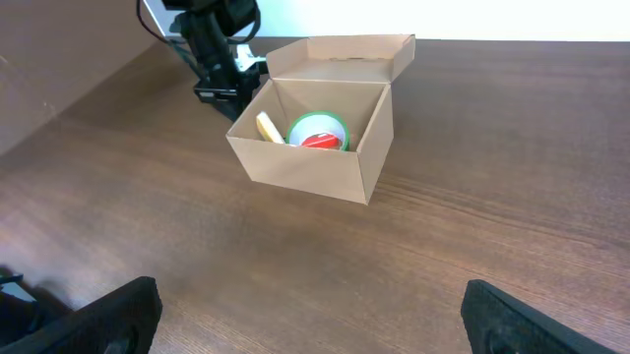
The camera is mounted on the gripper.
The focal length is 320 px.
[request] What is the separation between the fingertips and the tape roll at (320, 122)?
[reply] Distance is 0.391 m.
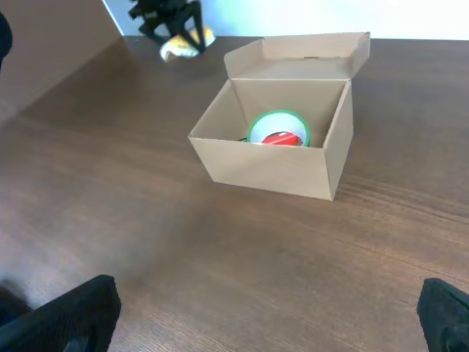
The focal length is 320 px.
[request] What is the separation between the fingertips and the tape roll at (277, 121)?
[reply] Distance is 0.390 m.
